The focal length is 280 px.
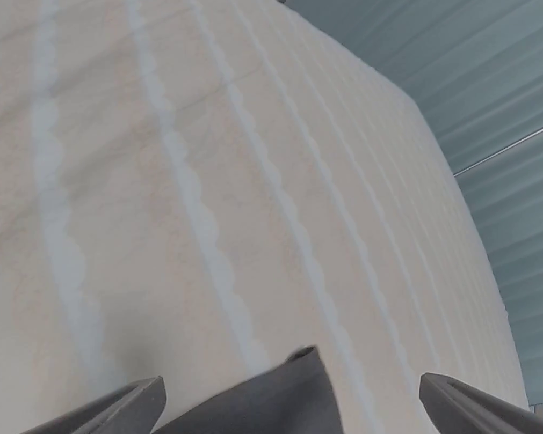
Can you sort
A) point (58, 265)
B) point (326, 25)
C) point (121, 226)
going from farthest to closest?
1. point (326, 25)
2. point (121, 226)
3. point (58, 265)

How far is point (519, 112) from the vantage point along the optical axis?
93.8 centimetres

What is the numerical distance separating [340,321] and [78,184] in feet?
0.65

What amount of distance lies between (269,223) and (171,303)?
93mm

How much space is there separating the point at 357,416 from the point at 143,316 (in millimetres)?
171

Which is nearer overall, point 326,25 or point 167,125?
point 167,125

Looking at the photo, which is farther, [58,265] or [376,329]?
[376,329]

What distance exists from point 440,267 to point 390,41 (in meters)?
1.47

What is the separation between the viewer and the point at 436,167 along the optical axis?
2.390 feet

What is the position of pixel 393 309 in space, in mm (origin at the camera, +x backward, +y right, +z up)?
(-261, 127, -94)

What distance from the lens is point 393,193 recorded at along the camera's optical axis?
38.8 centimetres

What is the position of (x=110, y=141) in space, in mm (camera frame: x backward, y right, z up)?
(-149, -94, 45)

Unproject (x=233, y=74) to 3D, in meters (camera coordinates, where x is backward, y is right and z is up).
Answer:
(-0.256, -0.037, 0.138)

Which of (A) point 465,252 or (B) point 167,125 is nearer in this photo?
(B) point 167,125

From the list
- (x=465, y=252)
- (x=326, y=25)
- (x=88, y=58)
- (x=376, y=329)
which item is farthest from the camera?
(x=326, y=25)

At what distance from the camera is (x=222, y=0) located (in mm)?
322

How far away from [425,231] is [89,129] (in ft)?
1.51

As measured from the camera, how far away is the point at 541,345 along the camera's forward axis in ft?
2.92

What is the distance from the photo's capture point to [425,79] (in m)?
1.24

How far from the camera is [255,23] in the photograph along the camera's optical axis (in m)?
0.35

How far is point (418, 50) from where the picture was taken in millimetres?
1242

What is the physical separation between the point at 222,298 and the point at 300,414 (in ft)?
0.28

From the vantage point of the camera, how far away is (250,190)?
0.20 m
